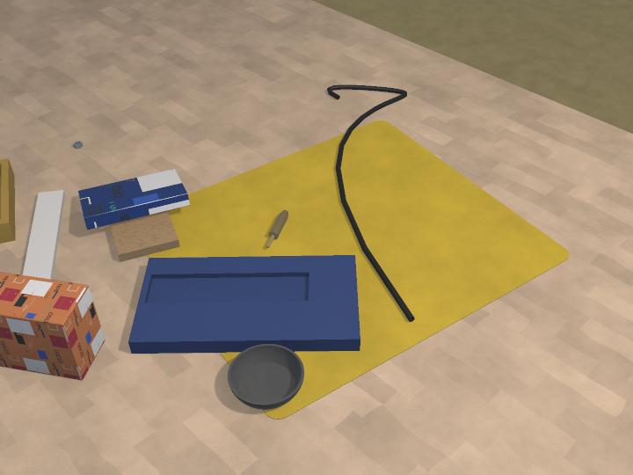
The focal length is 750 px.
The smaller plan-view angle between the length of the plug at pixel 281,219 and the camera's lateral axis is 73°.
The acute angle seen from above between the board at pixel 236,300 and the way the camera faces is 89°.
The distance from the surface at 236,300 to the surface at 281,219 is 5.0 inches.
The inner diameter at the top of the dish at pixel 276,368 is 2.4 inches.
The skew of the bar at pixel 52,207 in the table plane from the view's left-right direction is 81°.
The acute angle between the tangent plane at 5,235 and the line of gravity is 0°.
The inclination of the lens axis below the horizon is 41°.
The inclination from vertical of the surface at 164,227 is 90°.
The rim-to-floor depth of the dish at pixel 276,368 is 0.6 inches.
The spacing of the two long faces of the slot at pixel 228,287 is 1.5 inches.
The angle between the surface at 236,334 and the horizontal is 0°.
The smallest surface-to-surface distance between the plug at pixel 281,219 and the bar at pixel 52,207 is 8.6 inches.
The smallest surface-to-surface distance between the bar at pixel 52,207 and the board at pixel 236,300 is 3.6 inches.
